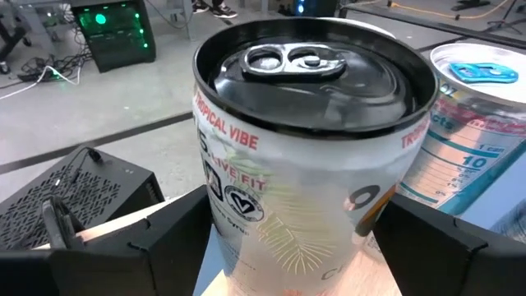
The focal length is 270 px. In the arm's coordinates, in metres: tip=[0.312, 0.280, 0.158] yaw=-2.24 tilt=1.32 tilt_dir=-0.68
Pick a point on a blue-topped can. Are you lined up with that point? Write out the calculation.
Blue-topped can: at (473, 145)
Spot straight below the gripper: (289, 196)
Offset right in the picture ≈ 0.081 m
Offset up in the picture ≈ 0.020 m
Picture right, in the arm's axes = (cos(yaw), sin(yaw)) = (cos(-2.24), sin(-2.24)) = (-0.620, -0.784)
Picture up, in the arm's axes = (-sin(yaw), cos(yaw)) = (0.784, -0.620)
Move = offset right · picture right + offset up · picture up = 0.081 · (-0.620, -0.784) + 0.020 · (0.784, -0.620) = (-0.035, -0.076) m
New position = tip + move = (0.312, 0.280) + (-0.035, -0.076) = (0.277, 0.204) m
Distance to move = √((-0.035)² + (-0.076)²) = 0.084 m
Lined up (within 0.02 m)? 0.084 ≥ 0.02, so no
